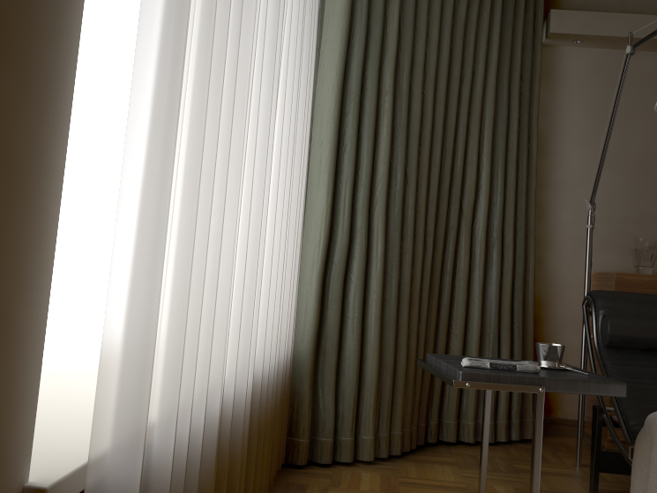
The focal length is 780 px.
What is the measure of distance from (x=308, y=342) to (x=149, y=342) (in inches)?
80.7

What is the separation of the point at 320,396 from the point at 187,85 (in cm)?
214

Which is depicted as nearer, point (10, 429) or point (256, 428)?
point (10, 429)

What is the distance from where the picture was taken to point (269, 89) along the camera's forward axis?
1994 mm

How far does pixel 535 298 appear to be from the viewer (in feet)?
14.2

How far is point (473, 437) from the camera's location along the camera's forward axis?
3.82 metres

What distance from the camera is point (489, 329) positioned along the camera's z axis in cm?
391

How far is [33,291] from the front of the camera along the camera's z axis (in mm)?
985

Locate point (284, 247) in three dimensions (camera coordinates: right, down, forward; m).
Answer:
(-0.14, 0.00, 2.53)

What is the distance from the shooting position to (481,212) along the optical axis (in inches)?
152

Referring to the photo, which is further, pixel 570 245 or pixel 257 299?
pixel 570 245

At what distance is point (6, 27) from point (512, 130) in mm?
3434

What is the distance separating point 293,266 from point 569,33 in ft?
7.46

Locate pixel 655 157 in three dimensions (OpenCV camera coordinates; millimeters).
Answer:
(1824, -497, 4302)

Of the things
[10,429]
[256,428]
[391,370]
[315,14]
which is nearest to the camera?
[10,429]

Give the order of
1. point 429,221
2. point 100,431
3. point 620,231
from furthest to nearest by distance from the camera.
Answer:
point 620,231 → point 429,221 → point 100,431

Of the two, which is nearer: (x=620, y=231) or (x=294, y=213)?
(x=294, y=213)

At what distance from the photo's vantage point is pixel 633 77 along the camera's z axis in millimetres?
4327

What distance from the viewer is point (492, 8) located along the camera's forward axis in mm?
3902

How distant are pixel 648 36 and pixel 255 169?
1971 millimetres

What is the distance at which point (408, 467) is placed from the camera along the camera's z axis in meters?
3.31

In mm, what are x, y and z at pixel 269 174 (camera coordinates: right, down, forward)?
(-159, -195, 2090)

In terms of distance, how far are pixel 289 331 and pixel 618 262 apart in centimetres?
221
